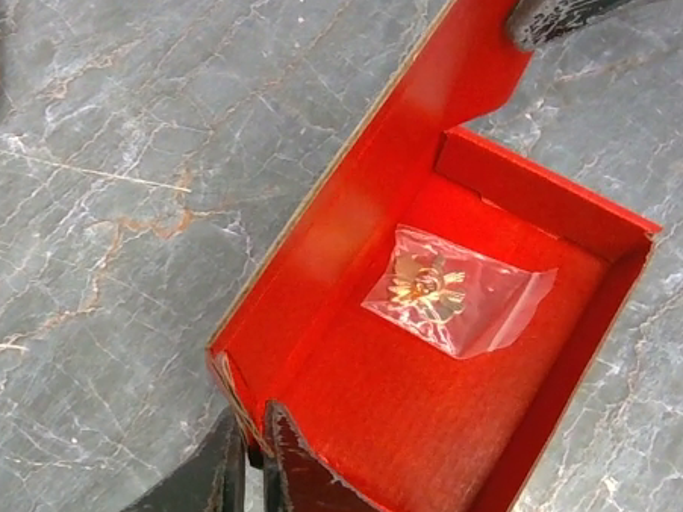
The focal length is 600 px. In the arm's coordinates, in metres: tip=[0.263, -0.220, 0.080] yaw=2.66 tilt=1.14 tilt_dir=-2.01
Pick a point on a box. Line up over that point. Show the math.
Box: pixel (436, 437)
Going straight down, the gripper lands at: (271, 447)
Gap right in the picture ≈ 0.059 m
Gap up in the picture ≈ 0.002 m
Picture right, in the arm's axes = (cos(yaw), sin(yaw)) = (cos(2.66), sin(2.66)) = (-0.886, 0.463)
Picture up, in the arm's axes = (-sin(yaw), cos(yaw)) = (-0.463, -0.886)
Move = gap right × picture right + gap up × picture up = 0.059 × (-0.886, 0.463) + 0.002 × (-0.463, -0.886) = (-0.053, 0.026) m
New position = tip + move = (0.263, -0.220) + (-0.053, 0.026) = (0.210, -0.194) m
Distance to move = √((-0.053)² + 0.026²) = 0.059 m
Lined up before moving (within 0.02 m)? 0.059 ≥ 0.02, so no
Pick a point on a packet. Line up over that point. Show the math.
Packet: pixel (456, 297)
Going straight down, the gripper lands at: (271, 447)
Gap right in the picture ≈ 0.069 m
Gap up in the picture ≈ 0.052 m
Picture right, in the arm's axes = (cos(yaw), sin(yaw)) = (cos(2.66), sin(2.66)) = (-0.886, 0.463)
Picture up, in the arm's axes = (-sin(yaw), cos(yaw)) = (-0.463, -0.886)
Move = gap right × picture right + gap up × picture up = 0.069 × (-0.886, 0.463) + 0.052 × (-0.463, -0.886) = (-0.085, -0.014) m
New position = tip + move = (0.263, -0.220) + (-0.085, -0.014) = (0.178, -0.234) m
Distance to move = √((-0.085)² + (-0.014)²) = 0.086 m
Lined up before moving (within 0.02 m)? 0.086 ≥ 0.02, so no
